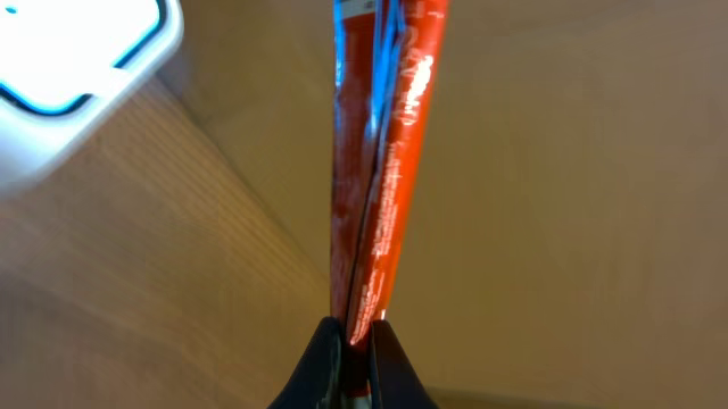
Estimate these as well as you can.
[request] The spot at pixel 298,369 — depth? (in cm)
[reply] 6.7 cm
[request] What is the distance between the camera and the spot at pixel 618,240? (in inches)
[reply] 12.1 in
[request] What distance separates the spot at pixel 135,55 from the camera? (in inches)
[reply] 6.3 in
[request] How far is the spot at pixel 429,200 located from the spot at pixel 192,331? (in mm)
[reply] 210 mm
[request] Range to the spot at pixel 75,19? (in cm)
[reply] 14.1 cm
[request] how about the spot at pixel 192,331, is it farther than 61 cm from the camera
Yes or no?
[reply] no
